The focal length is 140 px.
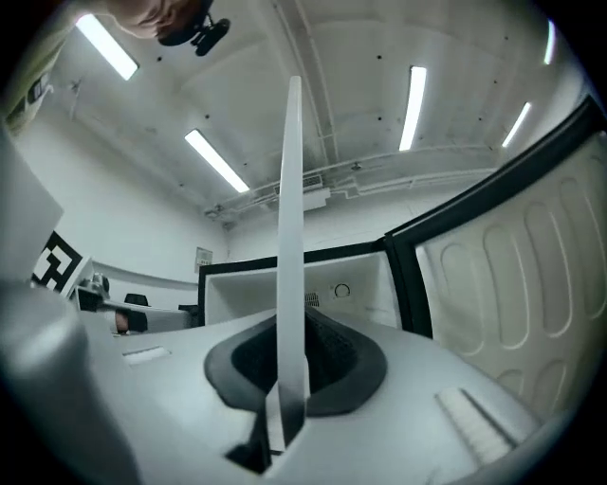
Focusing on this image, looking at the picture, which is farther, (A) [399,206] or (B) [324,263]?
(A) [399,206]

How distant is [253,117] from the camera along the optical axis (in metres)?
1.69

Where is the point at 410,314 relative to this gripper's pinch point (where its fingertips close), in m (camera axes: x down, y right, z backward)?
(0.059, 0.169, -0.066)

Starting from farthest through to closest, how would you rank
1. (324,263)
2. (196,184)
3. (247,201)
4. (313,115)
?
(247,201) → (196,184) → (313,115) → (324,263)

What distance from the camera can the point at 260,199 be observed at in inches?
118.64

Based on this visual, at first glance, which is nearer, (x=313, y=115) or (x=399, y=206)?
(x=313, y=115)

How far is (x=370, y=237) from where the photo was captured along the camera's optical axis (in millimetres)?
2710

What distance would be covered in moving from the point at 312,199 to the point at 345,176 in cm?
81.1

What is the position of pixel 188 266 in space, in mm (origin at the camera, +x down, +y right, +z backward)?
(534, -2293, -2411)

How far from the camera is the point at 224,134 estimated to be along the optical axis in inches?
71.04

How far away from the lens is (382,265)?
0.822 ft

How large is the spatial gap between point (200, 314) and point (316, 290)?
1.053 feet

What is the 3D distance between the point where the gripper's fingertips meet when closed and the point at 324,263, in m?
0.17

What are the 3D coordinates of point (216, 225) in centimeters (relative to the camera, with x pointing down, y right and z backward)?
(-36.6, -221.8, -337.8)

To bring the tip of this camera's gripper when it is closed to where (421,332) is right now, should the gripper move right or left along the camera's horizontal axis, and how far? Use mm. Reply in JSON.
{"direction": "right", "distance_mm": 179}

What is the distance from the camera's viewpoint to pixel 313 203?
291.6 cm

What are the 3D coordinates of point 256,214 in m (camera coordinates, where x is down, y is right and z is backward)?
(-0.669, -1.206, -3.625)

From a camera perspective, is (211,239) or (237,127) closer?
(237,127)

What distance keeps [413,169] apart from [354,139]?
1462mm

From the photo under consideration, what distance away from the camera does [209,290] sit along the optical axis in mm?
277

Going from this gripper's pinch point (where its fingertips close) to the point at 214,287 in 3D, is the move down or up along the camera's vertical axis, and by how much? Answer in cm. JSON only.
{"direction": "down", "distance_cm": 5.7}

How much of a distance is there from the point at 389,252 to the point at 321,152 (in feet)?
8.75

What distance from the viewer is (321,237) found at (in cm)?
298.2

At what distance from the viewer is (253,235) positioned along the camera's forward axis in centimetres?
346.3

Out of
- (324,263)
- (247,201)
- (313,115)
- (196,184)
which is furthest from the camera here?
(247,201)

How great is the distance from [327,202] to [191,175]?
2.91 metres

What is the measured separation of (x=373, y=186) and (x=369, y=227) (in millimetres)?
831
